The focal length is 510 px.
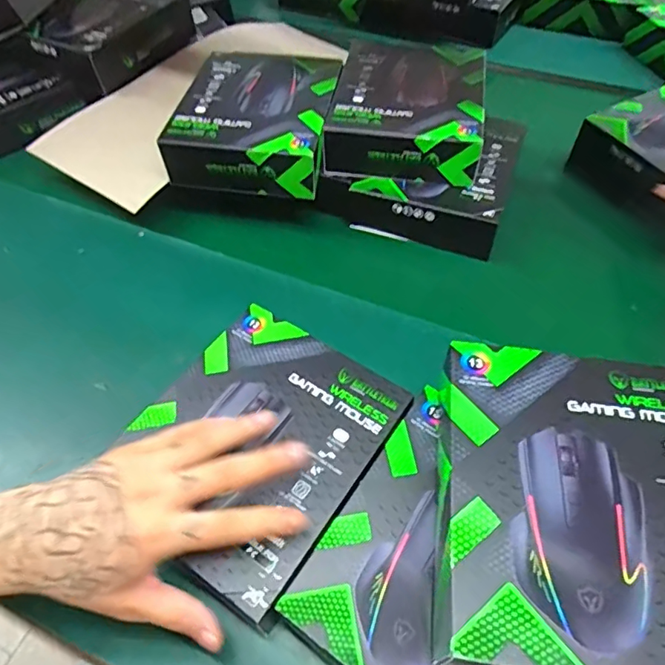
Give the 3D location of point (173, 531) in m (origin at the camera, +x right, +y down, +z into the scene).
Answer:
(-0.088, 0.110, 0.283)

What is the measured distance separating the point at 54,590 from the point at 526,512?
10.18 inches

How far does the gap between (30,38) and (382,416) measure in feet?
2.140

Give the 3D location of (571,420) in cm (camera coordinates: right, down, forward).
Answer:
(14.4, 5.3, 31.0)

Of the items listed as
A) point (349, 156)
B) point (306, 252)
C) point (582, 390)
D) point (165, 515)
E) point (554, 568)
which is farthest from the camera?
point (306, 252)

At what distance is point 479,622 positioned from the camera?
0.806ft

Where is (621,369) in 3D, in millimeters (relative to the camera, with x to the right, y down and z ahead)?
(188, 24, 333)

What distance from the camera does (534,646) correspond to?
0.240 metres

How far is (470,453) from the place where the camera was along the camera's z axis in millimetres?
298

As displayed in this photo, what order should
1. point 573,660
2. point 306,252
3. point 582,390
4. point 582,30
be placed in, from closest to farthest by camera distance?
1. point 573,660
2. point 582,390
3. point 306,252
4. point 582,30

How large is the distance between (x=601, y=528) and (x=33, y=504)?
312 millimetres

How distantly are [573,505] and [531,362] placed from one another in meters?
0.093

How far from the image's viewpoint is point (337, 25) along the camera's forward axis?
0.881 m

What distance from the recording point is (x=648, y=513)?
0.278 meters

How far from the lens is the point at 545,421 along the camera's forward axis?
309mm

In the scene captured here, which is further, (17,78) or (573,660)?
(17,78)

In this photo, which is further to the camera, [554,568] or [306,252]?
[306,252]

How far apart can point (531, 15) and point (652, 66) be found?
19.9 centimetres

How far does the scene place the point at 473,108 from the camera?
52.3cm

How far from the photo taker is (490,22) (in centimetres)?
76.8

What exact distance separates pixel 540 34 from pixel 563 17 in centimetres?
4.8

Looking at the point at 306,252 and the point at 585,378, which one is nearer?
the point at 585,378

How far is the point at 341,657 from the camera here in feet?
0.936
